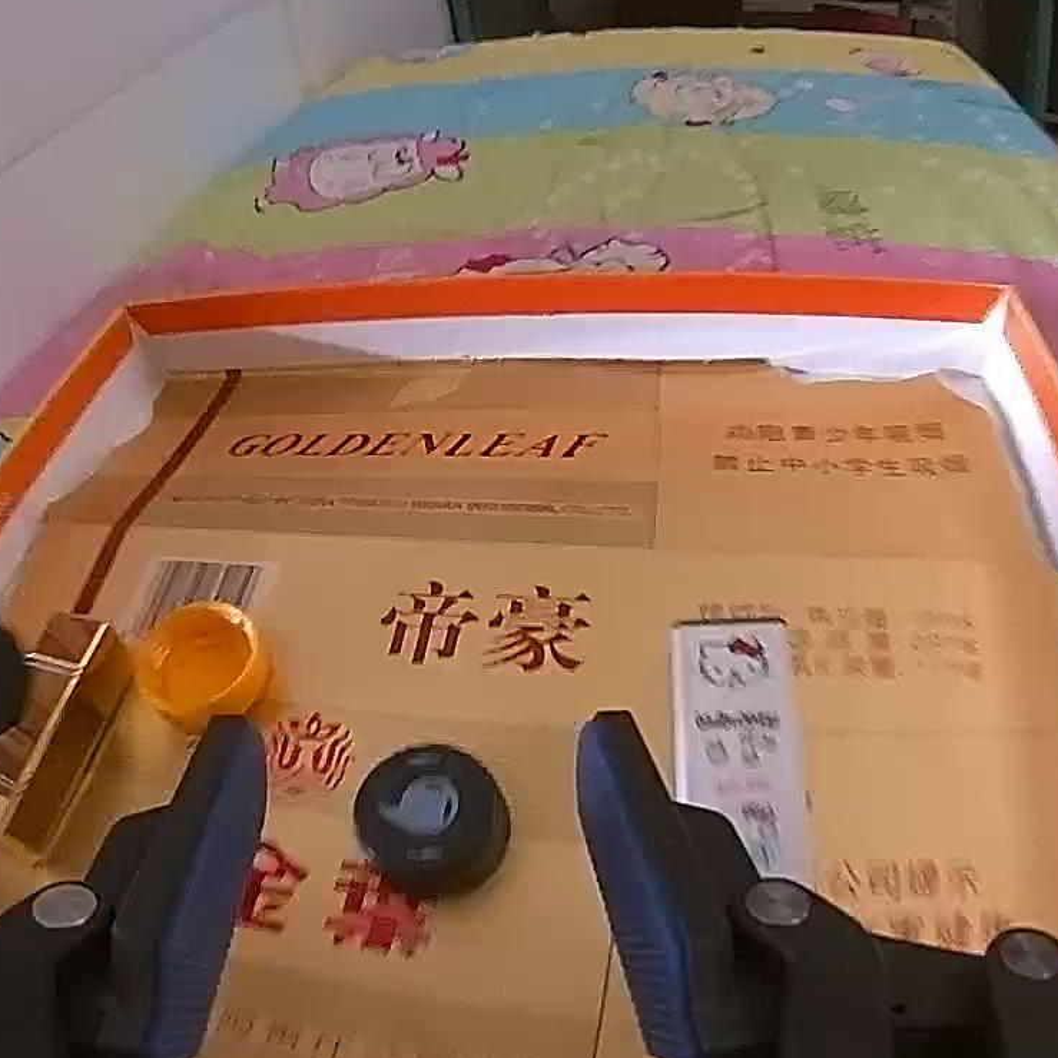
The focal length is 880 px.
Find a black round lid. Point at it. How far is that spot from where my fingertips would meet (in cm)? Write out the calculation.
Where the fingertips would meet: pixel (434, 750), depth ≈ 12.9 cm
Black round lid: pixel (433, 816), depth ≈ 16.1 cm
Forward = object depth - fingertip depth = 16.1 - 12.9 = 3.2 cm
Right of the fingertips ≈ 0.0 cm
Down from the fingertips ≈ 2.2 cm
Total distance = sqrt(forward^2 + right^2 + down^2) = sqrt(3.2^2 + 0.0^2 + 2.2^2) = 3.9 cm
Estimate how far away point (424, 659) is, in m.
0.201
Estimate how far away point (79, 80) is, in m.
0.394
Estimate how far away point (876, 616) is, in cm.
18.3
